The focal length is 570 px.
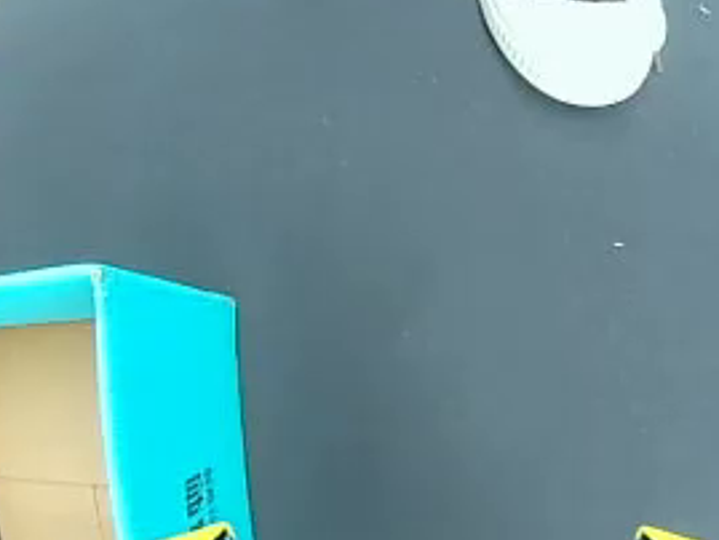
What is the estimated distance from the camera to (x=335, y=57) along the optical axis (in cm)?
33.5

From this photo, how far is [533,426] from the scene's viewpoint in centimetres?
29.9

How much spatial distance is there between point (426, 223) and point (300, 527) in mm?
193

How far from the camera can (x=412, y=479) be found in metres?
0.304

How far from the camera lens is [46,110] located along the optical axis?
0.359 metres

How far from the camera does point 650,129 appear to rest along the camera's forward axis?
1.012ft

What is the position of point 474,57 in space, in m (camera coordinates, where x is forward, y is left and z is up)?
(0.325, -0.066, 0.132)

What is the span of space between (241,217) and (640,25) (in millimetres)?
254

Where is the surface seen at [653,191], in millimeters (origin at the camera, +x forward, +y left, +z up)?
(304, -173, 52)

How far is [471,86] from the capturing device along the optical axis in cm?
32.3

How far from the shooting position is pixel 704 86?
1.008 feet

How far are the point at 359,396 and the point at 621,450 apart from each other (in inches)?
6.17

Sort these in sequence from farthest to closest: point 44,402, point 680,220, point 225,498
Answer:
point 44,402 → point 680,220 → point 225,498

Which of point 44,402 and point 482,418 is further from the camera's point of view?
point 44,402

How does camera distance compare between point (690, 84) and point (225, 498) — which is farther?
point (690, 84)

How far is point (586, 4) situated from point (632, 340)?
0.637 ft

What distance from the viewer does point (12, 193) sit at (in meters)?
0.355

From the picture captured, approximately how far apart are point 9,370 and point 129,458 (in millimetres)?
227

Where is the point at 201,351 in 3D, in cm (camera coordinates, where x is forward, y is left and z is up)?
(26.8, 7.8, -3.8)

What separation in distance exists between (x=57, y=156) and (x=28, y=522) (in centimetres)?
25.5

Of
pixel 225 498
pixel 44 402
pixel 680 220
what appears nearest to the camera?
pixel 225 498

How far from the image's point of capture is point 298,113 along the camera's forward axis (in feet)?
1.094
